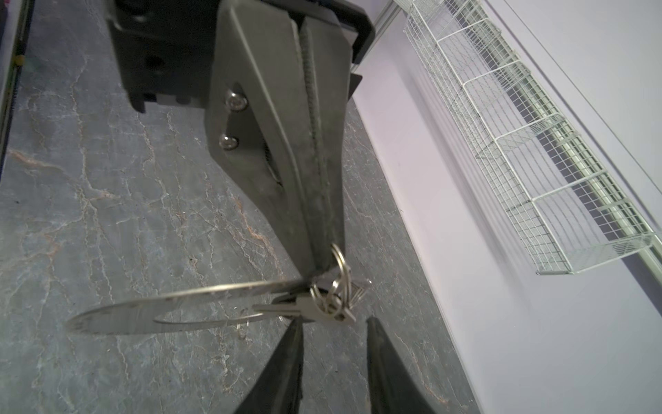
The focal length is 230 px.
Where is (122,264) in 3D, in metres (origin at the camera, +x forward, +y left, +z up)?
(0.278, 0.255, -0.073)

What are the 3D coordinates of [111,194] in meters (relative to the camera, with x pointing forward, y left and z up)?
(0.302, 0.290, 0.005)

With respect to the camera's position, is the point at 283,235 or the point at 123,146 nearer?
the point at 283,235

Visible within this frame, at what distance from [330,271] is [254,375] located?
0.113 ft

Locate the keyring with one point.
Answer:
(143, 315)

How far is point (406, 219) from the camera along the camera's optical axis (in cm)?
68.6

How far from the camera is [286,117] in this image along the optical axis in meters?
0.071

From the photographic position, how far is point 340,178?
8.1 cm

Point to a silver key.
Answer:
(286, 306)

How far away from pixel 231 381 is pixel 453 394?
1.551ft

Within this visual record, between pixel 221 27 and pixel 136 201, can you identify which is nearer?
pixel 221 27

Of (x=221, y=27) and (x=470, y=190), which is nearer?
(x=221, y=27)

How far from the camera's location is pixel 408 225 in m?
0.681

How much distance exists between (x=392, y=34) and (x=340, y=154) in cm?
83.7

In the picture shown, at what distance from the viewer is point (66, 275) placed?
0.249m

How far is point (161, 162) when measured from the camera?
1.166ft

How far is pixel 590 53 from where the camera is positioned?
0.408 meters

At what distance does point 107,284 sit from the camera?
0.866 feet

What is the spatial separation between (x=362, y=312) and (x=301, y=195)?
43.9 cm
